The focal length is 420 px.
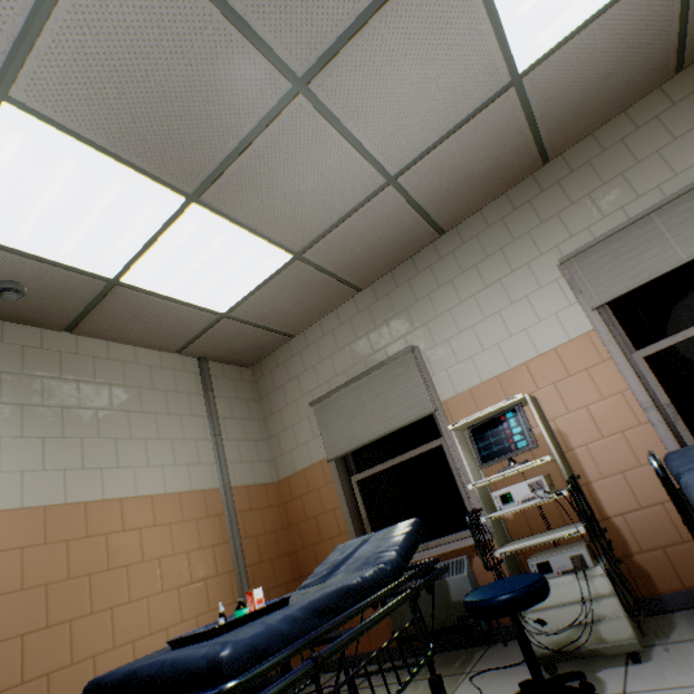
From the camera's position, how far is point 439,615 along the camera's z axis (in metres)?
3.09

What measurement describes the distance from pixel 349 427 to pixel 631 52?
141 inches

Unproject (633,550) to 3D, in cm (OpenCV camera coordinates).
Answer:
(192, 136, 261)

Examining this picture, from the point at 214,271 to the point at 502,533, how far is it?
2.96 m

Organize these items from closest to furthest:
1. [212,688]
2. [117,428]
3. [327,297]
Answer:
[212,688], [117,428], [327,297]

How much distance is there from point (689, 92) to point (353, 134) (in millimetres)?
2491

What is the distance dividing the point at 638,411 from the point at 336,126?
109 inches

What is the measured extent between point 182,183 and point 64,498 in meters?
2.34

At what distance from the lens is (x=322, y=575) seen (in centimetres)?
264

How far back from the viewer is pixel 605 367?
2.93 m

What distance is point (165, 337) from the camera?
162 inches

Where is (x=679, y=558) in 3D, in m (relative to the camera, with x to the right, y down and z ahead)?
(2.11, 1.35, 2.47)

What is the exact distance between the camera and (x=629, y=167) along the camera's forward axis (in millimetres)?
3110

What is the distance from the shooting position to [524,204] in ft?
11.6

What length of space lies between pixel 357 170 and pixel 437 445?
7.76 ft

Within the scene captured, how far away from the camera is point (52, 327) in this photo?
355 cm

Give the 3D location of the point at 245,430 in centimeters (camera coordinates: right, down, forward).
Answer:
(-111, 94, 465)

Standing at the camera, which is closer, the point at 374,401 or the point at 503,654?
the point at 503,654

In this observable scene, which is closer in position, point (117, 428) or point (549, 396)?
point (549, 396)

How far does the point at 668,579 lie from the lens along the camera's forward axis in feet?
8.12

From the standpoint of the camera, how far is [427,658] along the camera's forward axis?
2.06m

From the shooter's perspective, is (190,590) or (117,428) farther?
(117,428)

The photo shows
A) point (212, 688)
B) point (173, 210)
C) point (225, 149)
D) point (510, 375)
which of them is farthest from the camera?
point (510, 375)
